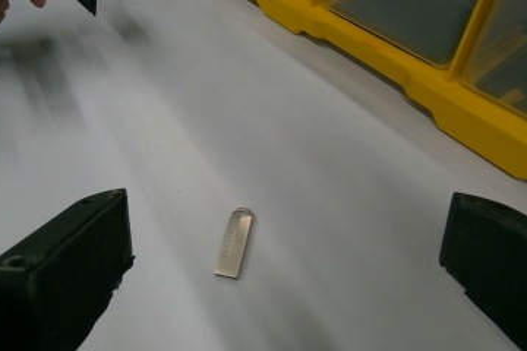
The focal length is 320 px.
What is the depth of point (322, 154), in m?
0.196
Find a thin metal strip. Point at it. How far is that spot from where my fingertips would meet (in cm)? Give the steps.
Where the fingertips would meet: pixel (277, 193), depth ≈ 11.2 cm
Thin metal strip: pixel (240, 218), depth ≈ 17.7 cm
Forward = object depth - fingertip depth = 17.7 - 11.2 = 6.5 cm
Right of the fingertips ≈ -1.5 cm
Down from the fingertips ≈ 1.8 cm
Distance = sqrt(forward^2 + right^2 + down^2) = sqrt(6.5^2 + (-1.5)^2 + 1.8^2) = 6.9 cm
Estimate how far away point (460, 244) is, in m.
0.082
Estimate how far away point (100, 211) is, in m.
0.073
